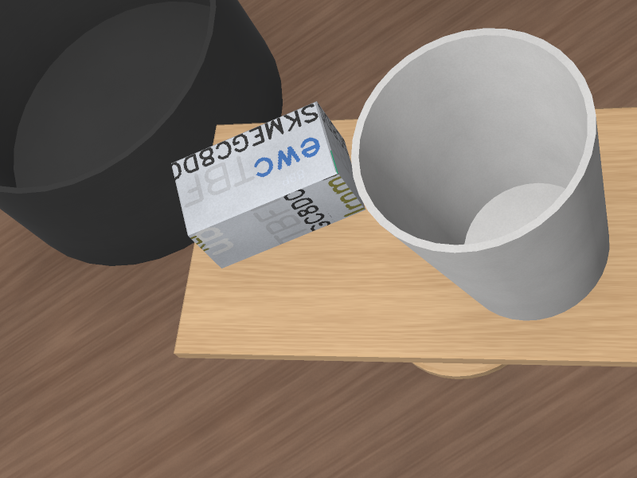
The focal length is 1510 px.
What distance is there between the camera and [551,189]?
0.637m

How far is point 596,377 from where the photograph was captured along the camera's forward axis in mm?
687

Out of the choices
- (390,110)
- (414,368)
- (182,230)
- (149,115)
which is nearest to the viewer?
(390,110)

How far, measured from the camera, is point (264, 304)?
66.8 cm

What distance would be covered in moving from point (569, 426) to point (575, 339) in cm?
8.4

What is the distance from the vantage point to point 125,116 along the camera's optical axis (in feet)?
2.752

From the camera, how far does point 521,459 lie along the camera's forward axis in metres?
0.683

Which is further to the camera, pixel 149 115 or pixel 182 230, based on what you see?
pixel 149 115

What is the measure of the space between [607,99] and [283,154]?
185 mm

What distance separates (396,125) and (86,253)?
266mm

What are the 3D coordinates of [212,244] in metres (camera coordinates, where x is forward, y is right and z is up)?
(0.662, -0.046, -0.002)

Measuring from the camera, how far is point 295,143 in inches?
25.63

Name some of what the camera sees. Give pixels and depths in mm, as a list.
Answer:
- box (267, 186): 647 mm

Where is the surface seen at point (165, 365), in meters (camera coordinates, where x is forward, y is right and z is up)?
(0.769, -0.078, -0.064)

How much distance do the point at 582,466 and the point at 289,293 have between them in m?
0.151

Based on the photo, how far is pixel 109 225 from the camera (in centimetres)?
75.7

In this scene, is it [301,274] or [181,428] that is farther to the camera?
[181,428]

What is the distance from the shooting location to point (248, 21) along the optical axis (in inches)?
30.93
